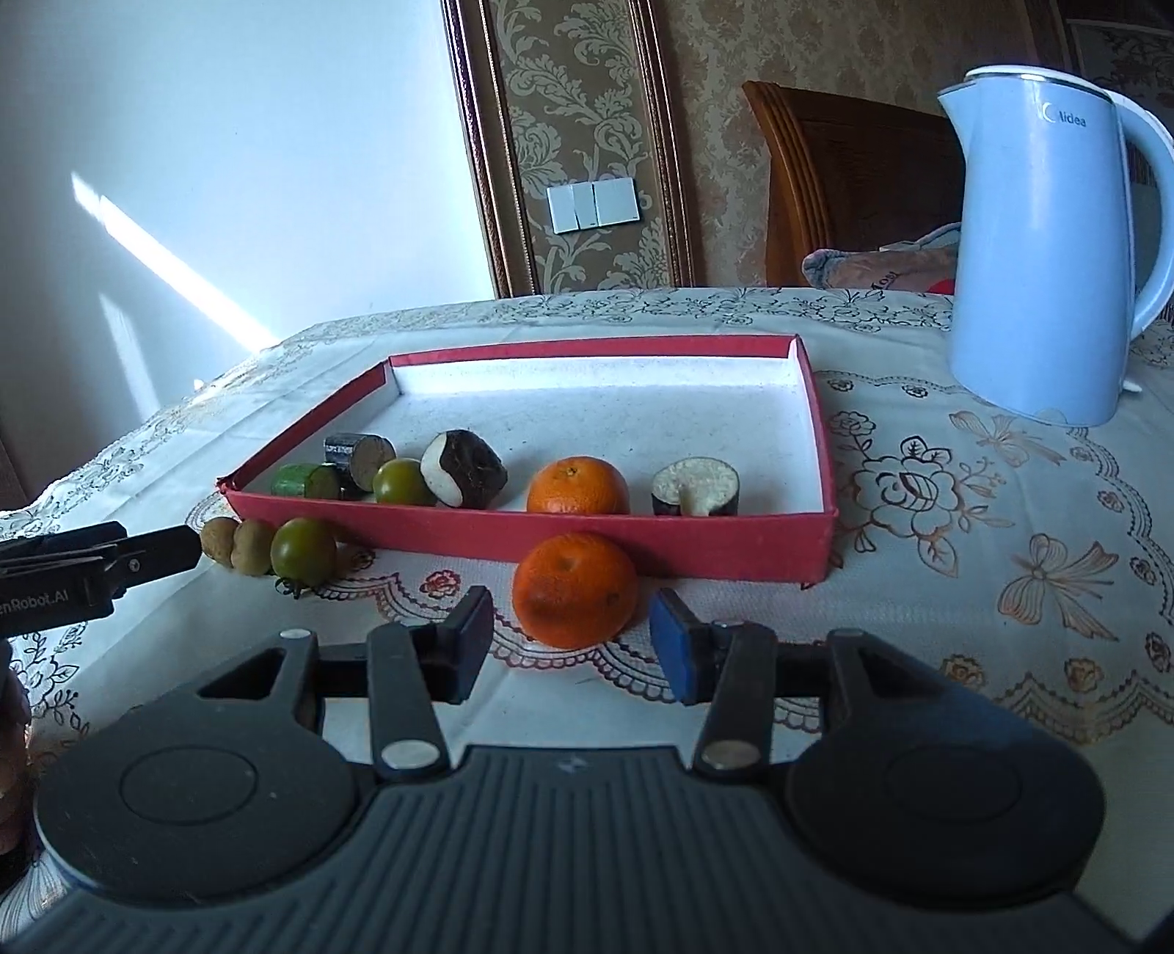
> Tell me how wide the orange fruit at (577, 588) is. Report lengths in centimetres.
About 4.4 cm across.
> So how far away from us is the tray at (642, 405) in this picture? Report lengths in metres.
Roughly 0.344 m from the viewpoint.
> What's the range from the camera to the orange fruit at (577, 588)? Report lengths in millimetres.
Maybe 179 mm.
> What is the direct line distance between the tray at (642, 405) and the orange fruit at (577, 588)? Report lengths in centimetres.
Straight line: 18.8 cm.
